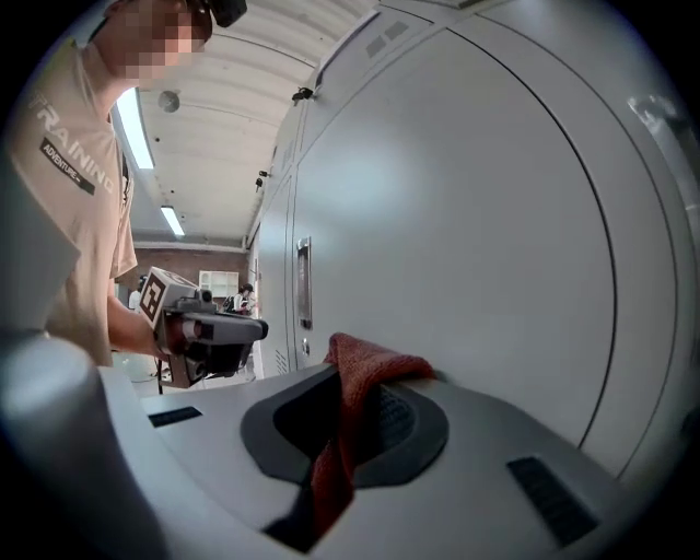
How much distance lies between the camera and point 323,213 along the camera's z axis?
16.0 cm

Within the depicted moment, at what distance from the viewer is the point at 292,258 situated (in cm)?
22.1

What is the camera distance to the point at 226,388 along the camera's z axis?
5.6cm

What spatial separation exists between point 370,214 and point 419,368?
10.1cm

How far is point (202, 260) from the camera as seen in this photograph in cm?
332.3

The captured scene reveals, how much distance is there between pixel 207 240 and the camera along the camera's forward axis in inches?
130.39

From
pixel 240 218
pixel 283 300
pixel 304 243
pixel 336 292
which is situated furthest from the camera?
pixel 240 218

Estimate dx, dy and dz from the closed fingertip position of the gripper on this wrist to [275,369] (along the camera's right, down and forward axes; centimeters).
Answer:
(-15.8, 13.8, 20.7)

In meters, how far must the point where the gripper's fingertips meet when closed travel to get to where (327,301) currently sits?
0.056

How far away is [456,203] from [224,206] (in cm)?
363.8

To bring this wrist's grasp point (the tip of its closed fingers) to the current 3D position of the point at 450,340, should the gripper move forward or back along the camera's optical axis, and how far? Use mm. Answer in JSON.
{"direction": "back", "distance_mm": 39}

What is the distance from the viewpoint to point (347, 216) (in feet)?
0.423

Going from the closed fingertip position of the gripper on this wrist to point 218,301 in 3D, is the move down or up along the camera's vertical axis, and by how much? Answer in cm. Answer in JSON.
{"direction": "down", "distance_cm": 47.1}

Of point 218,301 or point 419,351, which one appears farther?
point 218,301

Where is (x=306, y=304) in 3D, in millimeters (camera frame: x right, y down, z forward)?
(-50, 27, 181)

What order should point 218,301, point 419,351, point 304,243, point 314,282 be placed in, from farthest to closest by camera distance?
point 218,301 → point 304,243 → point 314,282 → point 419,351

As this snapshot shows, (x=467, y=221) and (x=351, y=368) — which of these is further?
(x=351, y=368)

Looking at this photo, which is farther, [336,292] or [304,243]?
[304,243]

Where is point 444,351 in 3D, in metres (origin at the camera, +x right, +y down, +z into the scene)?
(0.044, 0.034, 0.069)

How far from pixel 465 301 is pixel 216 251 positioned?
4.990 m

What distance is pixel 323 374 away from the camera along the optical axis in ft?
0.304

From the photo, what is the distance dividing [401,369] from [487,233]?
7.7cm

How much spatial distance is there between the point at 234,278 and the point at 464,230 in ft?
15.970

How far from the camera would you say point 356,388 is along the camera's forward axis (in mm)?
79

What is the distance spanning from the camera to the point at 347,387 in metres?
0.084

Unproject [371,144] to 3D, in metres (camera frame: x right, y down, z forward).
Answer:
(0.016, -0.107, 0.108)

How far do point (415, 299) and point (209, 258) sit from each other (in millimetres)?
4972
